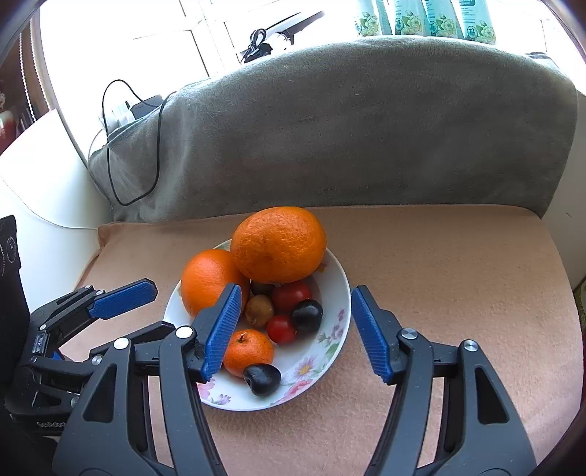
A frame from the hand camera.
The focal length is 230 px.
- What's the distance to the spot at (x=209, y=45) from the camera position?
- About 0.691 m
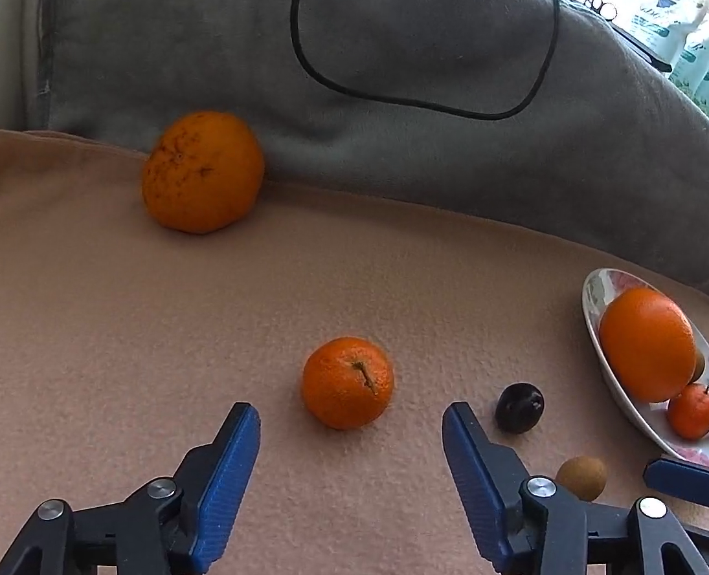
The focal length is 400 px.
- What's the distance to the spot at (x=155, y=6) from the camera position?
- About 0.176 m
